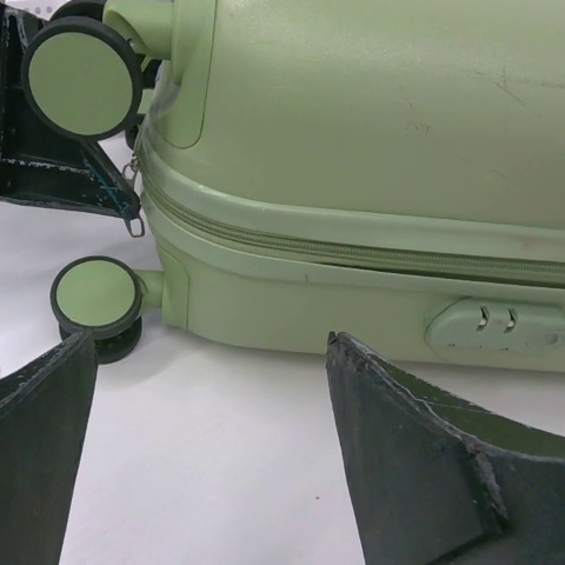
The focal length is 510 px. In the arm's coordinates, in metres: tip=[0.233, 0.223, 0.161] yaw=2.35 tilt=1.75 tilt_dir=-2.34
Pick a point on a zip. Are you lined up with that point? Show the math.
Zip: pixel (517, 271)
Going straight down, the gripper lands at: (171, 557)
Gap right in the picture ≈ 0.163 m
Gap up in the picture ≈ 0.100 m
Picture right, in the arm's axes = (cos(yaw), sin(yaw)) = (cos(2.35), sin(2.35)) = (-0.703, 0.711)
Picture up, in the arm's axes = (-sin(yaw), cos(yaw)) = (-0.711, -0.703)
Move = gap right · picture right + gap up · picture up = 0.163 · (-0.703, 0.711) + 0.100 · (-0.711, -0.703) = (-0.186, 0.046) m
Goal = tip + move = (0.233, 0.223) + (-0.186, 0.046) = (0.047, 0.269) m
Distance to move = √((-0.186)² + 0.046²) = 0.192 m
Lined up (within 0.02 m)? 0.192 ≥ 0.02, so no
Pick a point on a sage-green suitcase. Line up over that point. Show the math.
Sage-green suitcase: pixel (427, 164)
Going straight down, the gripper lands at: (171, 557)
Gap right in the picture ≈ 0.096 m
Gap up in the picture ≈ 0.105 m
Picture right, in the arm's axes = (cos(yaw), sin(yaw)) = (cos(2.35), sin(2.35)) = (-0.703, 0.711)
Picture up, in the arm's axes = (-sin(yaw), cos(yaw)) = (-0.711, -0.703)
Move = gap right · picture right + gap up · picture up = 0.096 · (-0.703, 0.711) + 0.105 · (-0.711, -0.703) = (-0.142, -0.006) m
Goal = tip + move = (0.233, 0.223) + (-0.142, -0.006) = (0.091, 0.217) m
Distance to move = √((-0.142)² + (-0.006)²) = 0.142 m
Lined up before moving (within 0.02 m)? 0.142 ≥ 0.02, so no
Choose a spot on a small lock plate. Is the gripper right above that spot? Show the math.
Small lock plate: pixel (483, 324)
Going straight down, the gripper lands at: (171, 557)
Gap right in the picture ≈ 0.163 m
Gap up in the picture ≈ 0.098 m
Picture right, in the arm's axes = (cos(yaw), sin(yaw)) = (cos(2.35), sin(2.35)) = (-0.703, 0.711)
Picture up, in the arm's axes = (-sin(yaw), cos(yaw)) = (-0.711, -0.703)
Move = gap right · picture right + gap up · picture up = 0.163 · (-0.703, 0.711) + 0.098 · (-0.711, -0.703) = (-0.184, 0.047) m
Goal = tip + move = (0.233, 0.223) + (-0.184, 0.047) = (0.049, 0.270) m
Distance to move = √((-0.184)² + 0.047²) = 0.190 m
Lined up (within 0.02 m)? 0.190 ≥ 0.02, so no
